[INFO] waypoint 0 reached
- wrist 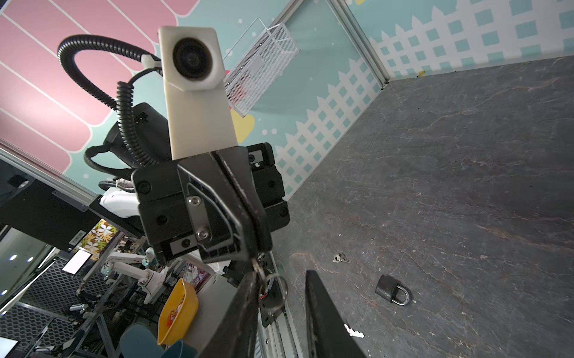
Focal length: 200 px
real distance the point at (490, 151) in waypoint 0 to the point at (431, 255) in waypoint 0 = 21 cm
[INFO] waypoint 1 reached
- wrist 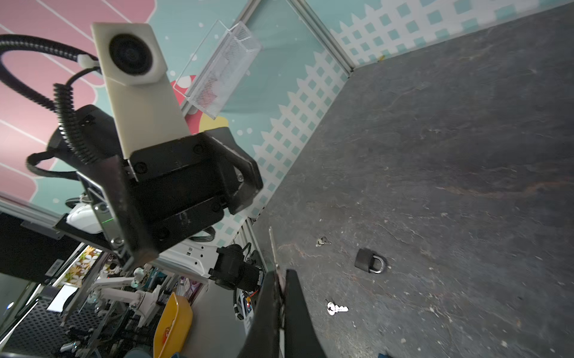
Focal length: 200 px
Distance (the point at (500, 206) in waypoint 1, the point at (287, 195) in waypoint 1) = 51 cm
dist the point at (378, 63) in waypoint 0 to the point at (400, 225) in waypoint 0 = 64 cm
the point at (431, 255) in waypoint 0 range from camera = 33 cm
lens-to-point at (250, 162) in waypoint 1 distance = 11 cm
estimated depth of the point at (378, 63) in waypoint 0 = 78 cm
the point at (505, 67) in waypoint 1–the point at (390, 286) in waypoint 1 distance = 40 cm
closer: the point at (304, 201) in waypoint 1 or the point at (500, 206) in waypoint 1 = the point at (500, 206) in waypoint 1
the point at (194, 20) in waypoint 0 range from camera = 62 cm
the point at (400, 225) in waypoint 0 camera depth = 40 cm
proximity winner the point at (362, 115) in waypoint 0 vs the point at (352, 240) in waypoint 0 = the point at (352, 240) in waypoint 0
